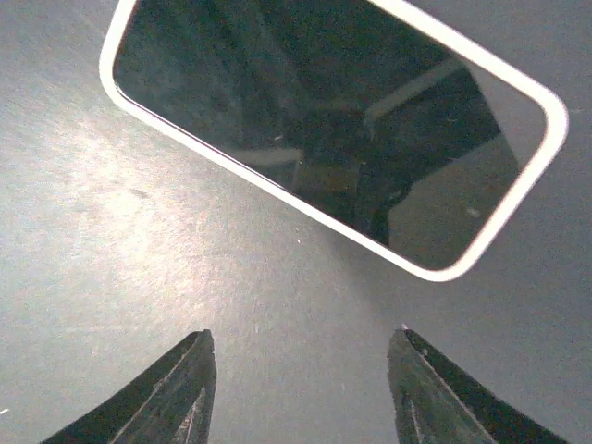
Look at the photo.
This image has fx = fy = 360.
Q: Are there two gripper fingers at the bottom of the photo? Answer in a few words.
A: Yes, there are two.
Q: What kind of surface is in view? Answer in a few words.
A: A smooth, dark grey surface
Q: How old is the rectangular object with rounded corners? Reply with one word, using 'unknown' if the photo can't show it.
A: Unknown
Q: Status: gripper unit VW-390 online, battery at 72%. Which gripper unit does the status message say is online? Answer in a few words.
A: Unit VW-390
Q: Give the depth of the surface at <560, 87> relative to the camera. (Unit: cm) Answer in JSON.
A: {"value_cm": 12.5}
